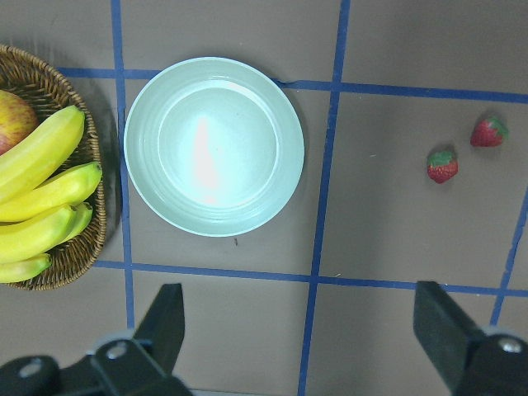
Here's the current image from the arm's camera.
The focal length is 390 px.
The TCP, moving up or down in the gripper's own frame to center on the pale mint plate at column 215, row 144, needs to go 3.8 centimetres up.
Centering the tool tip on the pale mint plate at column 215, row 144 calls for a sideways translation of 8.0 centimetres to the left.
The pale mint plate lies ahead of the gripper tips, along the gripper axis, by 29.2 centimetres.
